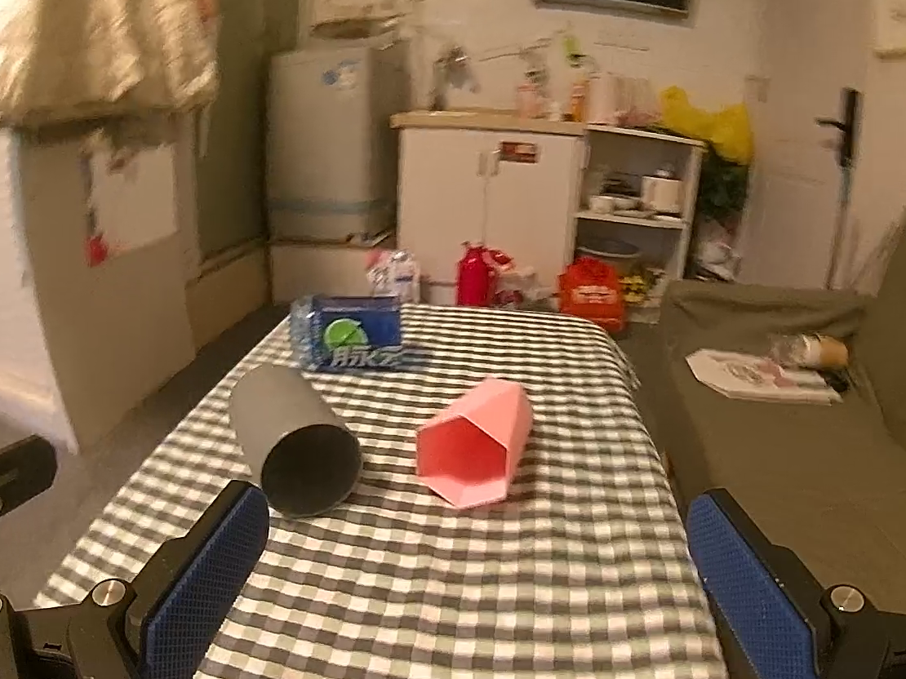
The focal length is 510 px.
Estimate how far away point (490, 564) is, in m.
0.274
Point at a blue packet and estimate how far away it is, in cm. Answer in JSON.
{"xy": [333, 333], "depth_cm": 45.6}
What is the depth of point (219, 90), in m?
1.484
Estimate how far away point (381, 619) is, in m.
0.232
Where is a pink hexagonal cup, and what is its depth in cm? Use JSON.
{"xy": [469, 447], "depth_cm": 32.9}
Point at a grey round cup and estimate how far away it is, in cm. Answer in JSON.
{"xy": [301, 454], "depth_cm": 33.4}
